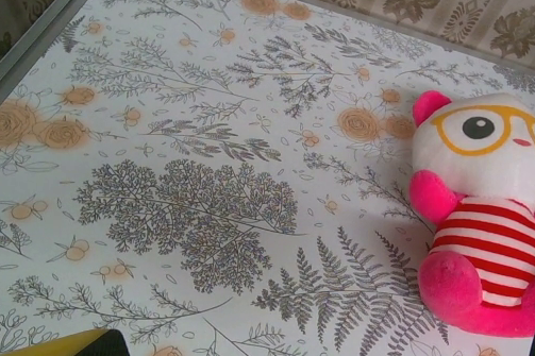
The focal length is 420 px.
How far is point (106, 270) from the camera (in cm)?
26.7
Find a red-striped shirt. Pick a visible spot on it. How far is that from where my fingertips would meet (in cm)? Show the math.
Where the fingertips would meet: at (328, 346), depth: about 9.4 cm
Red-striped shirt: at (498, 216), depth: about 27.7 cm
Forward = object depth - fingertip depth = 27.7 - 9.4 = 18.3 cm
Right of the fingertips: about 11.7 cm
Down from the fingertips: about -2.0 cm
Straight-line distance = sqrt(forward^2 + right^2 + down^2) = sqrt(18.3^2 + 11.7^2 + (-2.0)^2) = 21.8 cm
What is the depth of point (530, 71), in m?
0.495
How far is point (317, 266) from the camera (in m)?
0.303
